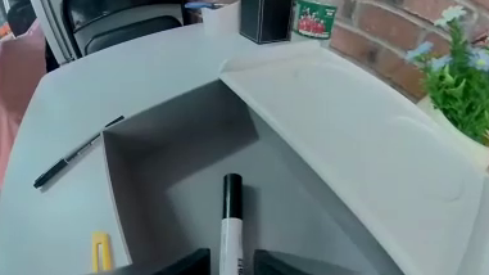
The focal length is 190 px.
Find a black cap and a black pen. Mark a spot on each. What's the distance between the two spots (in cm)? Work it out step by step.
Black cap: at (231, 185), depth ~ 15.5 cm
Black pen: at (77, 152), depth ~ 20.2 cm
Gap across the image ~ 19.4 cm
Depth gap = 20.2 - 15.5 = 4.7 cm
Total distance = sqrt(gap across the image**2 + depth gap**2) = sqrt(19.4**2 + 4.7**2) = 20.0 cm
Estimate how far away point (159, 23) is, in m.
0.644
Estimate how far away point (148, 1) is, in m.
0.561
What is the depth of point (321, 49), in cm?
20.4
